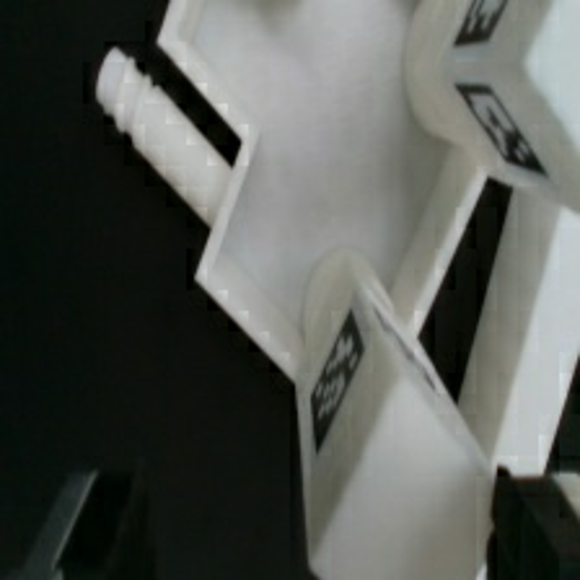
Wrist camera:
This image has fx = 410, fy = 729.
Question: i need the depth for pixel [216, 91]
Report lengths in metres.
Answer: It's about 0.131 m away.

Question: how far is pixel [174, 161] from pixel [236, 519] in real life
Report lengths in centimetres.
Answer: Roughly 9.4 cm in a straight line.

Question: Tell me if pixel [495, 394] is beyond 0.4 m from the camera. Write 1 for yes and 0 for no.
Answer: 0

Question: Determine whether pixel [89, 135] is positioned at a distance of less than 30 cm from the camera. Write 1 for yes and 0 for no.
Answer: 1

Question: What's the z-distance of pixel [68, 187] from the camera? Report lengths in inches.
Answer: Looks like 6.3 in.

